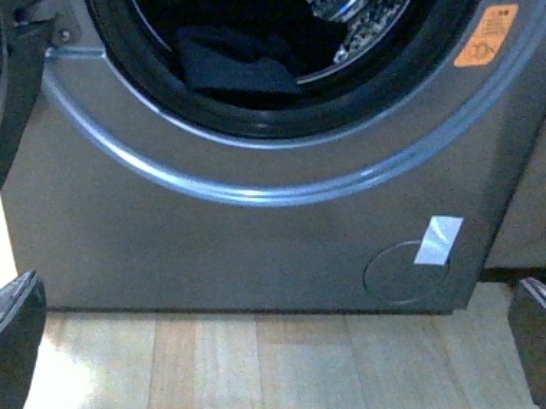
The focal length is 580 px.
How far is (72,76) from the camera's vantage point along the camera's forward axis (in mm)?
537

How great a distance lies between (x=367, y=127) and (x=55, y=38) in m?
0.334

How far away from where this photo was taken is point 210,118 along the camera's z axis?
622 millimetres

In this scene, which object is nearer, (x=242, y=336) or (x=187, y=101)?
(x=187, y=101)

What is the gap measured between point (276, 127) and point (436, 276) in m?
0.310

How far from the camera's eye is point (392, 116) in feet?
2.059

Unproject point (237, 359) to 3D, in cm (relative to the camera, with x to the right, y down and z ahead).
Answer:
(-4.6, 19.9, 74.0)

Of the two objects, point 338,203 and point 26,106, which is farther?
point 338,203

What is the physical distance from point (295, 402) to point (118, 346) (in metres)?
0.233

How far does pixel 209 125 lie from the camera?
2.042ft

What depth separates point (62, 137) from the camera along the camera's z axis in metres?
0.562

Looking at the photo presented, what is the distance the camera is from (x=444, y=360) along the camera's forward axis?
76.9cm

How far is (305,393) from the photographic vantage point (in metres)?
0.717

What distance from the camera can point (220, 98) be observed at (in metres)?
0.646

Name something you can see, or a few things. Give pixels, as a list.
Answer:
- clothes (234, 59)
- washing machine (193, 251)

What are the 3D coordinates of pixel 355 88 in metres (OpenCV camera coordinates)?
(0.093, -0.133, 0.661)

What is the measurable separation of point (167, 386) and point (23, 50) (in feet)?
1.411
